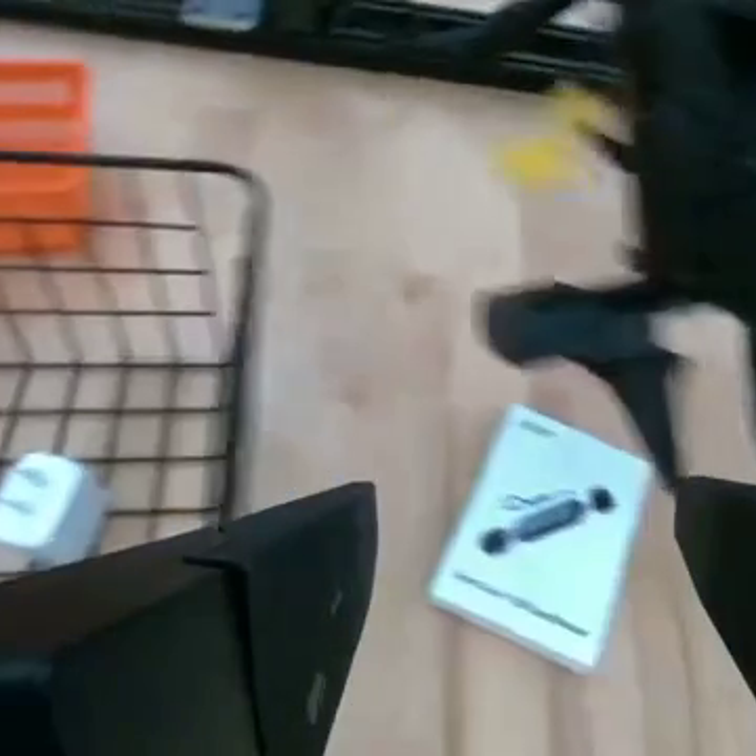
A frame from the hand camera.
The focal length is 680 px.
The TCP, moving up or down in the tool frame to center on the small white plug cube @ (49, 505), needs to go 3.5 in down.
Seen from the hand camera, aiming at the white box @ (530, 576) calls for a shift down.
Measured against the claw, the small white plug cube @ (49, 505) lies left.
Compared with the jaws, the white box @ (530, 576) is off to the right.
